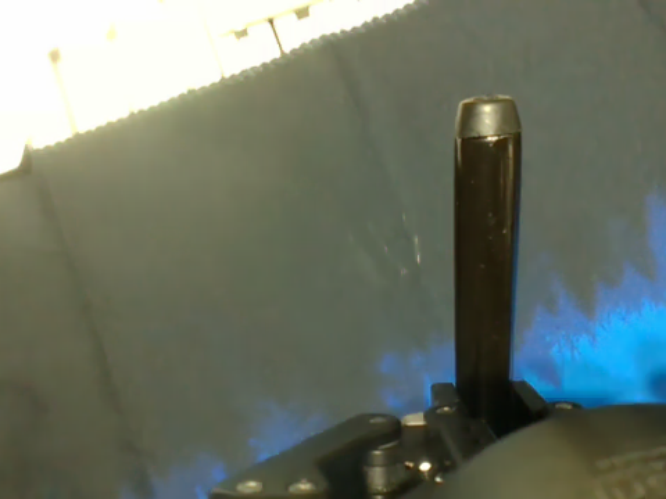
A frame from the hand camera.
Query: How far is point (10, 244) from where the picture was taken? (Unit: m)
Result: Close to 0.467 meters.
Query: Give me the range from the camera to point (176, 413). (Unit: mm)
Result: 438 millimeters or so.
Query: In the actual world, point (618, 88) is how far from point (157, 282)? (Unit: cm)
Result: About 34.5 centimeters.
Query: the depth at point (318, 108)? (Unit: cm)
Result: Around 44.5 centimeters.
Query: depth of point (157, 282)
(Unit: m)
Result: Maybe 0.449 meters.
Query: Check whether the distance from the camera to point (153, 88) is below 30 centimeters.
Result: no
